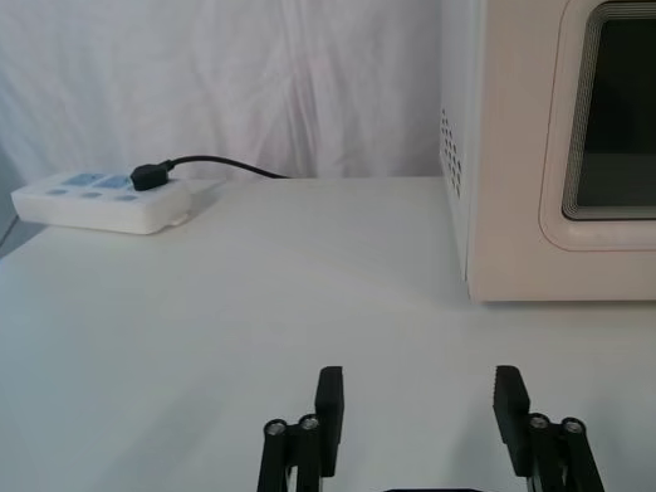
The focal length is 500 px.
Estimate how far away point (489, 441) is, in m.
0.247
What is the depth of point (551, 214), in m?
0.303
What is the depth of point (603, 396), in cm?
26.8
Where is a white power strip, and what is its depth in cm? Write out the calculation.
Position in the image: (104, 201)
Endpoints: (11, 194), (189, 210)
Size in the image = sqrt((189 - 11)**2 + (210 - 194)**2) = 179 px
Physical size ~ 18.1 cm
Depth = focal length * physical size / size in the image = 500 * 18.1 / 179 = 50.6 cm
